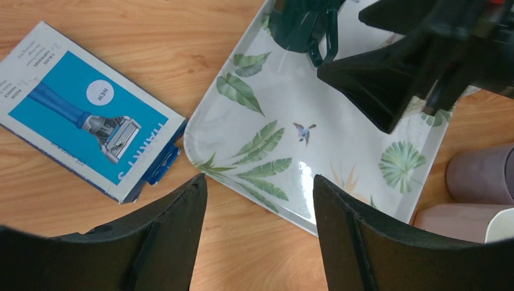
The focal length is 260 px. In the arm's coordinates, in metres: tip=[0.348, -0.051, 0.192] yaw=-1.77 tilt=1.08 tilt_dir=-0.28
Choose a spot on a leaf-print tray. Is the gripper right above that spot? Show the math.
Leaf-print tray: pixel (277, 130)
Spot straight below the gripper: (239, 187)
Offset right in the image ≈ 0.048 m
Offset up in the image ≈ 0.073 m
Image right, in the arm's axes = (cos(yaw), sin(yaw)) = (cos(-1.77), sin(-1.77)) = (-0.198, -0.980)
Image up, in the arm's axes = (-sin(yaw), cos(yaw)) = (0.980, -0.198)
Move = offset right × image right + offset up × image up = 0.048 × (-0.198, -0.980) + 0.073 × (0.980, -0.198) = (0.062, -0.061) m
New position = tip + move = (0.348, -0.051) + (0.062, -0.061) = (0.410, -0.112) m
Distance to move = √(0.062² + (-0.061)²) = 0.087 m
Lined up (within 0.02 m)? 0.087 ≥ 0.02, so no
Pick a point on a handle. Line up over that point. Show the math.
Handle: pixel (43, 95)
Spot straight below the gripper: (239, 187)
Offset right in the image ≈ -0.212 m
Offset up in the image ≈ 0.092 m
Image right, in the arm's axes = (cos(yaw), sin(yaw)) = (cos(-1.77), sin(-1.77)) = (-0.198, -0.980)
Image up, in the arm's axes = (-sin(yaw), cos(yaw)) = (0.980, -0.198)
Move = offset right × image right + offset up × image up = -0.212 × (-0.198, -0.980) + 0.092 × (0.980, -0.198) = (0.132, 0.190) m
New position = tip + move = (0.348, -0.051) + (0.132, 0.190) = (0.480, 0.139) m
Distance to move = √(0.132² + 0.190²) = 0.231 m
Lined up already (within 0.02 m)? 0.231 ≥ 0.02, so no
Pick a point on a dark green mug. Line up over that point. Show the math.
Dark green mug: pixel (302, 18)
Spot straight below the gripper: (239, 187)
Offset right in the image ≈ 0.062 m
Offset up in the image ≈ 0.188 m
Image right, in the arm's axes = (cos(yaw), sin(yaw)) = (cos(-1.77), sin(-1.77)) = (-0.198, -0.980)
Image up, in the arm's axes = (-sin(yaw), cos(yaw)) = (0.980, -0.198)
Move = offset right × image right + offset up × image up = 0.062 × (-0.198, -0.980) + 0.188 × (0.980, -0.198) = (0.172, -0.098) m
New position = tip + move = (0.348, -0.051) + (0.172, -0.098) = (0.520, -0.149) m
Distance to move = √(0.172² + (-0.098)²) = 0.198 m
Lined up already (within 0.02 m)? 0.198 ≥ 0.02, so no
